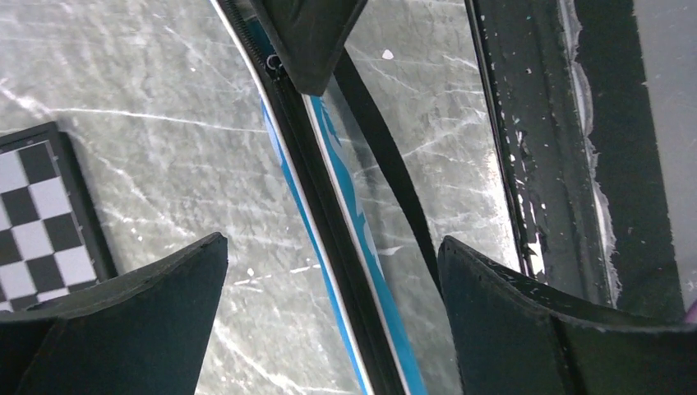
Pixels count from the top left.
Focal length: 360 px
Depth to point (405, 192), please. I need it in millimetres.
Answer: 329 mm
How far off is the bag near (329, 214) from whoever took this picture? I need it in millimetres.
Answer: 149 mm
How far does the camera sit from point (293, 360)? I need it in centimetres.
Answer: 36.8 cm
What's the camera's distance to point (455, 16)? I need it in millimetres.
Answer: 301 mm
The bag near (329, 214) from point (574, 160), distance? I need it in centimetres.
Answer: 26.2 cm
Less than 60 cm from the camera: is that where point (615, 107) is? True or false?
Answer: true
